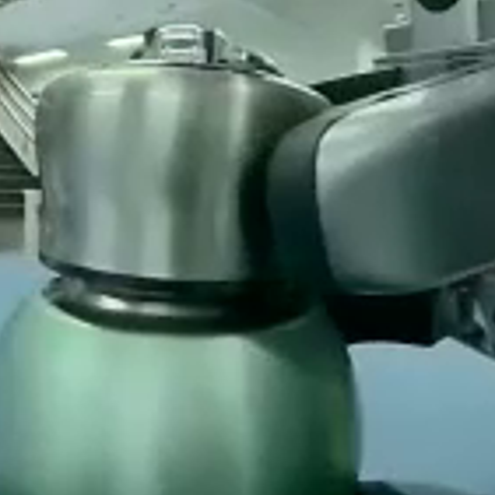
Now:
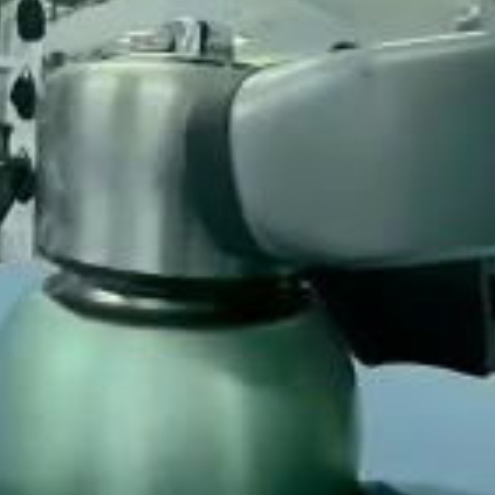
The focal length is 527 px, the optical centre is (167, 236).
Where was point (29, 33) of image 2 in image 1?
out of view
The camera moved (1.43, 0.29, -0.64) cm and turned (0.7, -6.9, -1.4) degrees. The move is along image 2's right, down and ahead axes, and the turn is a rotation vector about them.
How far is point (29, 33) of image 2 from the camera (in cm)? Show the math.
Same point in image 1: out of view, so can't triangulate
Depth by eye: about 257.0 cm
